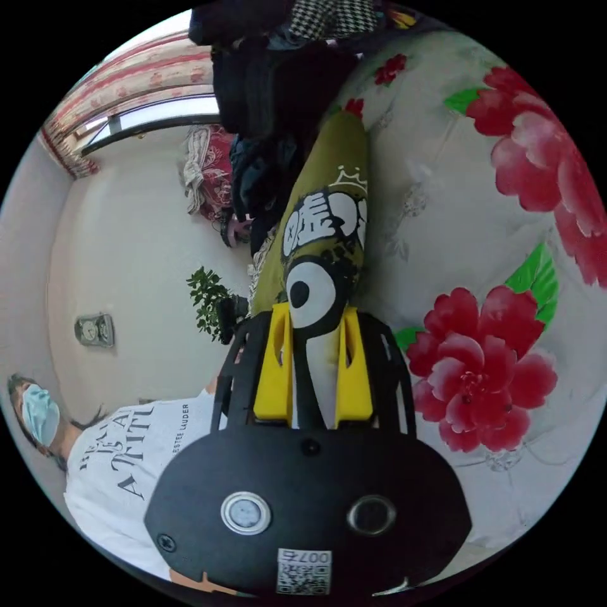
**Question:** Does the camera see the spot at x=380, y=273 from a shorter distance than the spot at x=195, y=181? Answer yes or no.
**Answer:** Yes

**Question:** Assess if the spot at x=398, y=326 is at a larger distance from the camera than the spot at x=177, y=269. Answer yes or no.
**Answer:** No

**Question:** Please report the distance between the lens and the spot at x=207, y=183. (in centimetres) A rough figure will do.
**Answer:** Approximately 97 cm.

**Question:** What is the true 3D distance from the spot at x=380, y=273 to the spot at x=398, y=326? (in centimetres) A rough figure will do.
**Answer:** That's roughly 7 cm.

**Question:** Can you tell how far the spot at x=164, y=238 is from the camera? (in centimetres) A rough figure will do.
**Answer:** Looks like 128 cm.

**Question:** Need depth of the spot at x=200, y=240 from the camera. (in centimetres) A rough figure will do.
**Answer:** Estimated at 141 cm.

